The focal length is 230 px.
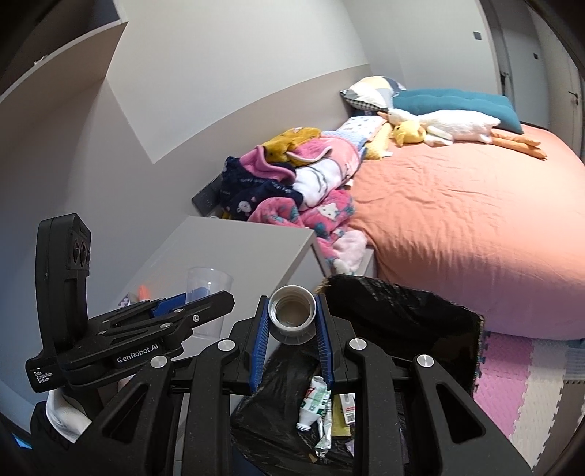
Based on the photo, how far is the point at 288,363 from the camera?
380mm

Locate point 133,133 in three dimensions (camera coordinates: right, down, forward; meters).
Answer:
(-0.476, -0.335, 0.480)

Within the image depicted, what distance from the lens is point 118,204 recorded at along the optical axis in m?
0.496

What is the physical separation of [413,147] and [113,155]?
4.443 ft

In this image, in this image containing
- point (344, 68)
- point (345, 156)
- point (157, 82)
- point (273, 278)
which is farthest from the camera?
point (344, 68)

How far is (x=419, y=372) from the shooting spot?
58 mm

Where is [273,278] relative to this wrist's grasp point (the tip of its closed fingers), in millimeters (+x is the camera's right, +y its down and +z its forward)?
(-33, 15, 231)

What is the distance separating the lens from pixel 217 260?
0.454m

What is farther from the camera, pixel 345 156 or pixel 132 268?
pixel 345 156

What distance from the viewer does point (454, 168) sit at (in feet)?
2.636

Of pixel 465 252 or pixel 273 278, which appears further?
pixel 465 252

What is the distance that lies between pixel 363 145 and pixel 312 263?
95.6 centimetres

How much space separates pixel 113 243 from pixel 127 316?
1.721 feet

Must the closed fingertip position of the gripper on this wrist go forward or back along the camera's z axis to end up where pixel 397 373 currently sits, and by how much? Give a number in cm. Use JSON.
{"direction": "back", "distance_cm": 6.5}

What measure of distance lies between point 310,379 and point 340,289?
0.773 feet

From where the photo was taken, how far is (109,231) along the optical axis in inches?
19.19

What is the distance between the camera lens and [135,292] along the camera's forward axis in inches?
19.69

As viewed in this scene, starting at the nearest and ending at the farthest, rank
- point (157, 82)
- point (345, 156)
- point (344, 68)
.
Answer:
point (157, 82)
point (345, 156)
point (344, 68)

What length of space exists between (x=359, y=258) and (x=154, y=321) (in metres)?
0.656

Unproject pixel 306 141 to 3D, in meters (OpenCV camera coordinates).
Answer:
(0.056, -0.427, 0.845)

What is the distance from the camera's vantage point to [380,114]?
51.43 inches

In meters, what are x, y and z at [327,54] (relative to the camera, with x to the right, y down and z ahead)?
(0.252, -1.413, 1.186)

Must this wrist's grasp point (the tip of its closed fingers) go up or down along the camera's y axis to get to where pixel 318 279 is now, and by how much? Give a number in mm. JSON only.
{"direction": "down", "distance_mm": 31}

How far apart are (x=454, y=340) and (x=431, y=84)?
2.648m

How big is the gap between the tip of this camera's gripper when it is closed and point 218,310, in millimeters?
64

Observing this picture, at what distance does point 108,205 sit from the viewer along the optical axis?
0.470 meters

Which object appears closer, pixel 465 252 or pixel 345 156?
pixel 465 252
